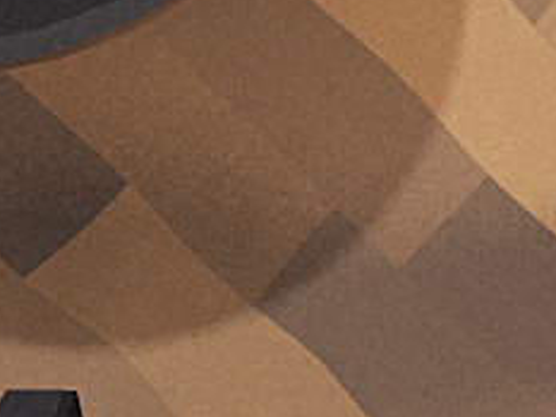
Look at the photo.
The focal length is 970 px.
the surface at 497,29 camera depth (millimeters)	159
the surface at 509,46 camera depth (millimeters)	159
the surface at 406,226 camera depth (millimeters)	156
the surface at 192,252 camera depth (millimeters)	155
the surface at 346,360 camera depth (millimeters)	153
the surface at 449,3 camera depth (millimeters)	160
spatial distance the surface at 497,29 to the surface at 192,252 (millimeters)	61
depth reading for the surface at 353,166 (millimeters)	157
